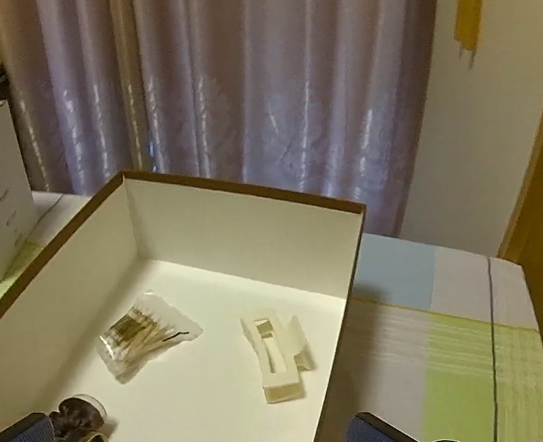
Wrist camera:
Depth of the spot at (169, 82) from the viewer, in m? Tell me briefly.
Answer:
Along the camera's viewing axis, the spot at (169, 82) is 1.37 meters out.
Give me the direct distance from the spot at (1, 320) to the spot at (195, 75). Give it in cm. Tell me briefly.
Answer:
The straight-line distance between the spot at (1, 320) and the spot at (195, 75) is 117 centimeters.
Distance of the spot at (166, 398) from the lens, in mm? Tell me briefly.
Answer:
The range from the camera to the spot at (166, 398) is 359 millimeters.
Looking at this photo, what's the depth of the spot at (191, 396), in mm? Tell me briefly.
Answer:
The distance from the camera to the spot at (191, 396) is 362 millimeters.
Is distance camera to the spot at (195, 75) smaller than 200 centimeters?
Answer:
yes
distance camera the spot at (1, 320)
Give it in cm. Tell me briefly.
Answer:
In camera coordinates, the spot at (1, 320) has a depth of 29 centimeters.
